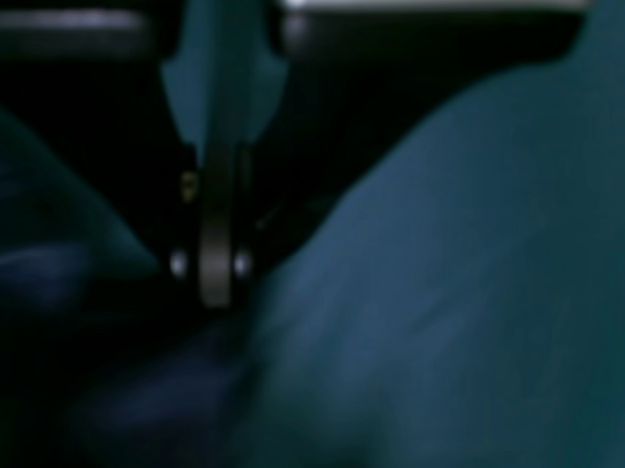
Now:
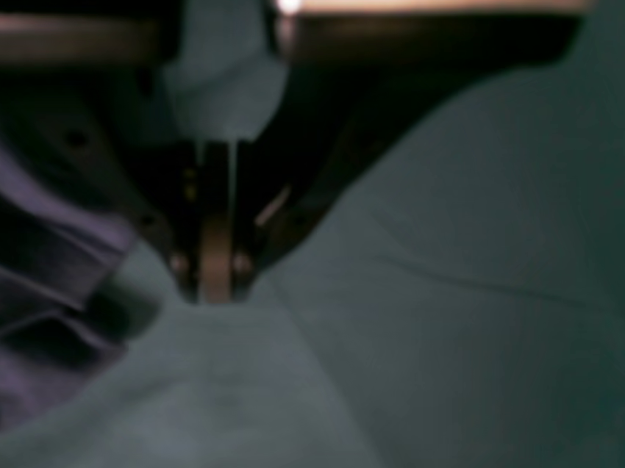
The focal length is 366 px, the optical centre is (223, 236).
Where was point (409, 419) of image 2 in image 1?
out of view
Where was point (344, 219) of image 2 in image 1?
[622, 321]
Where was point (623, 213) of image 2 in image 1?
out of view
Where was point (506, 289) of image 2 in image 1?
out of view
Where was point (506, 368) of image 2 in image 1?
out of view
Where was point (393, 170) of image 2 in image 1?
out of view
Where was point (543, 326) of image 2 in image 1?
out of view
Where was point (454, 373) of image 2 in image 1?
out of view
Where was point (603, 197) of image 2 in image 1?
out of view
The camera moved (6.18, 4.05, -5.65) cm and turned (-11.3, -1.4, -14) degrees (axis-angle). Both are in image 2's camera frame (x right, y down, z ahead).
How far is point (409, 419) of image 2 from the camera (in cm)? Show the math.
Match in image 1: out of view, so can't triangulate
Estimated depth ≈ 18.6 cm
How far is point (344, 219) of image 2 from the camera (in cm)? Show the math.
Match in image 1: (622, 321)
Lens distortion: too large to triangulate
Estimated depth ≈ 18.1 cm
